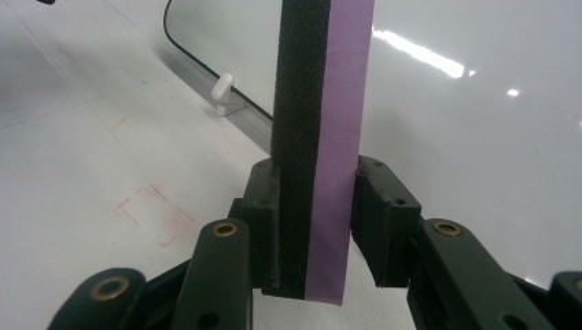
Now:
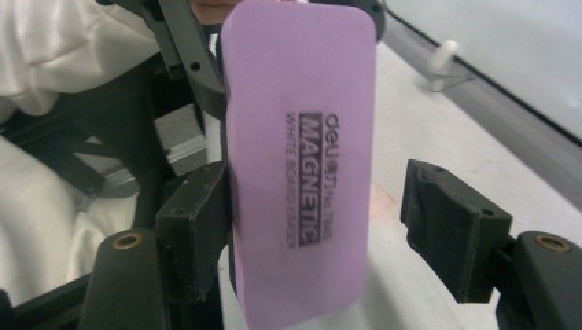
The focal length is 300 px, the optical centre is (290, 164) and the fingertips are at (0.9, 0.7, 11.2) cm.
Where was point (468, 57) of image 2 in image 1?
[242, 88]
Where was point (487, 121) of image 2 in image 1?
[263, 142]
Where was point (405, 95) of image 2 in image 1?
[195, 119]
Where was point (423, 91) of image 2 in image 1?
[210, 116]
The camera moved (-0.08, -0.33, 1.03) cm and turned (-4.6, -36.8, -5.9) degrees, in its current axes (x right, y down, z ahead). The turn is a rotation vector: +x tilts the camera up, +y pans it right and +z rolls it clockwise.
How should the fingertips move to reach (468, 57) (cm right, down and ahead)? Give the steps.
In image 1: (242, 88)
Lens distortion: small
With the camera's turn undone = (242, 88) rotated by (4.6, 36.8, 5.9) degrees = (460, 55)
Disparity in x = 460 - 468 = -8 px, too small to triangulate
Depth by eye ≈ 19.2 cm
Right of the camera ≈ 11.6 cm
Down from the camera ≈ -7.0 cm
From the fingertips = (right, down, depth) - fingertips = (11.6, -7.0, 19.2) - (0.9, 0.7, 11.2) = (10.7, -7.7, 8.0) cm
Is that point where the fingertips would close? no
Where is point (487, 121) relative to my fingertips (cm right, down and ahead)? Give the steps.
In image 1: (263, 142)
Lens distortion: small
With the camera's turn undone = (263, 142) rotated by (4.6, 36.8, 5.9) degrees = (480, 119)
Disparity in x = 480 - 487 = -7 px, too small to triangulate
Depth by eye ≈ 19.2 cm
Right of the camera ≈ 12.8 cm
Down from the camera ≈ -2.8 cm
From the fingertips = (right, down, depth) - fingertips = (12.8, -2.8, 19.2) - (0.9, 0.7, 11.2) = (11.9, -3.5, 8.0) cm
Is that point where the fingertips would close? no
